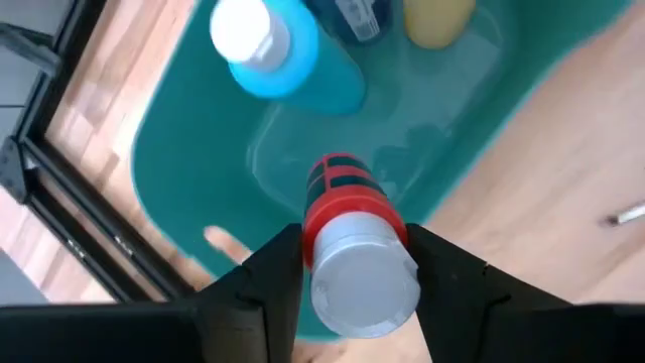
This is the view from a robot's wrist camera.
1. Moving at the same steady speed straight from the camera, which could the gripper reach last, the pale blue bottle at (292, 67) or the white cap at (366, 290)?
the pale blue bottle
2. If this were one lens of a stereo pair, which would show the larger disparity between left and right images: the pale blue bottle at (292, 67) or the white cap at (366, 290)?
the white cap
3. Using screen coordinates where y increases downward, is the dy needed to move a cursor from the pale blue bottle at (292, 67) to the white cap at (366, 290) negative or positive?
positive
